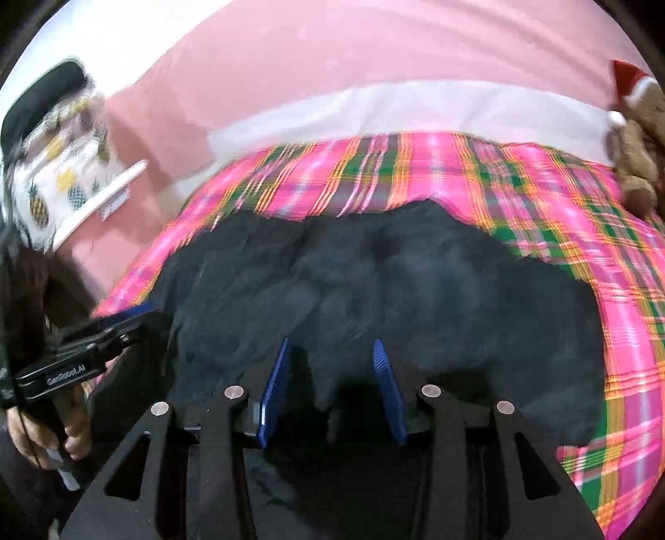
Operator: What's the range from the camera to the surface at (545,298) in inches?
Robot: 5.4
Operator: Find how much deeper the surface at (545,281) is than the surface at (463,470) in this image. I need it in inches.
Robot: 4.1
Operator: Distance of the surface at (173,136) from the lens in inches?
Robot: 32.8
